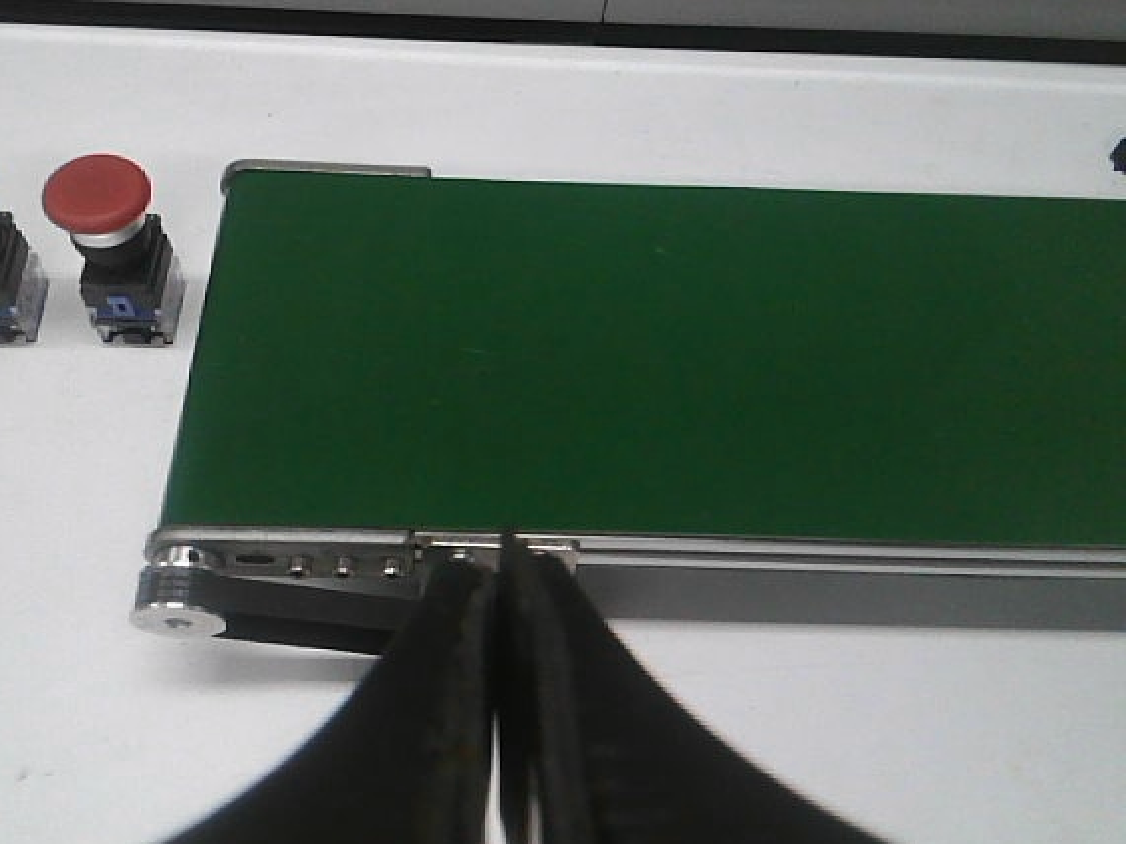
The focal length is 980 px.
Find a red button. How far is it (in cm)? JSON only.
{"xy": [100, 193], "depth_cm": 36.1}
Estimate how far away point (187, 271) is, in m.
0.44
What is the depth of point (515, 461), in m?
0.32
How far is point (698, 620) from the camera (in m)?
0.36
